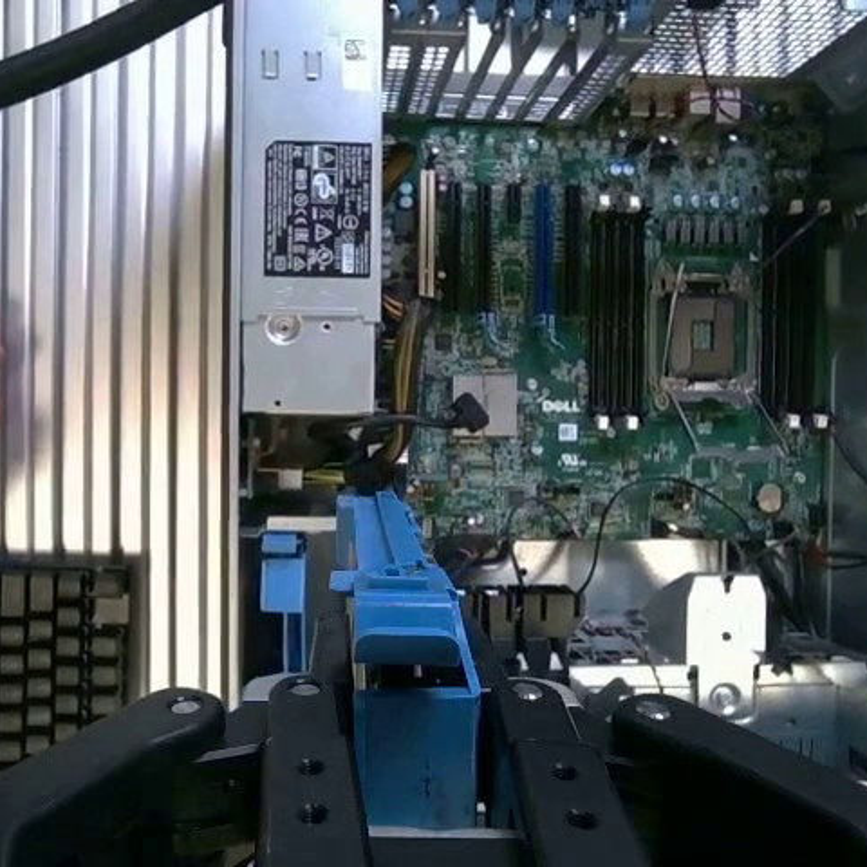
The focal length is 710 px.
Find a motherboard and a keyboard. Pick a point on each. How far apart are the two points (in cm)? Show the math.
Motherboard: pixel (616, 307), depth: about 49.2 cm
Keyboard: pixel (29, 660), depth: about 46.5 cm
Offset across the image: about 46.2 cm
Depth offset = 49.2 - 46.5 = 2.7 cm
Total distance = sqrt(offset across the image^2 + depth offset^2) = sqrt(46.2^2 + 2.7^2) = 46.3 cm
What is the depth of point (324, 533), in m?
0.360
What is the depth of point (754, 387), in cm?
49.8
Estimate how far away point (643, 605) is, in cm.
51.6
